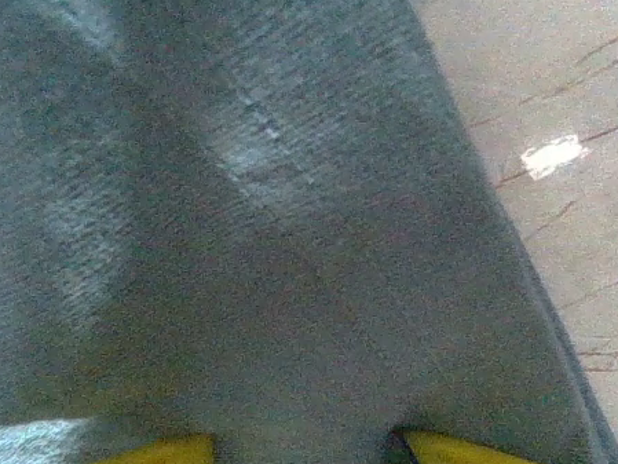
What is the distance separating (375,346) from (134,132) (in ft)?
0.138

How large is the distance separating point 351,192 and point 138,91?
27mm

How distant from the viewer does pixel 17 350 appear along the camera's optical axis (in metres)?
0.072

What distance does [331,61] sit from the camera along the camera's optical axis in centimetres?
5.7

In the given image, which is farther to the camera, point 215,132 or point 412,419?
point 412,419

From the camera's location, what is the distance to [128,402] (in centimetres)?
7.8

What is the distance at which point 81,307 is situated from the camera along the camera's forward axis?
2.75 inches

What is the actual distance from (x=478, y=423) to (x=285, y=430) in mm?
29

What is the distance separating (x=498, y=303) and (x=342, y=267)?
0.022 m

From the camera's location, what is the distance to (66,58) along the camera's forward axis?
0.056 meters

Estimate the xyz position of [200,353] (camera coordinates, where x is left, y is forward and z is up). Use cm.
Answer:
(1.5, 7.4, -1.7)

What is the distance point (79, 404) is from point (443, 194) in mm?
59

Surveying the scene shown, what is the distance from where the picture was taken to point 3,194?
6.3cm

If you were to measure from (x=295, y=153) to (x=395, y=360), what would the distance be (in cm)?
3.3

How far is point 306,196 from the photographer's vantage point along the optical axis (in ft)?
0.214

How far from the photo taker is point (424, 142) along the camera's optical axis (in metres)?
0.062

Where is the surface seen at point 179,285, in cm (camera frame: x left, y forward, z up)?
(1.7, 7.0, -0.7)

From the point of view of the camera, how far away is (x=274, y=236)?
68 millimetres

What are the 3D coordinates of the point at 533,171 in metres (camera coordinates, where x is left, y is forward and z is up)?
(-0.027, 0.066, 0.007)
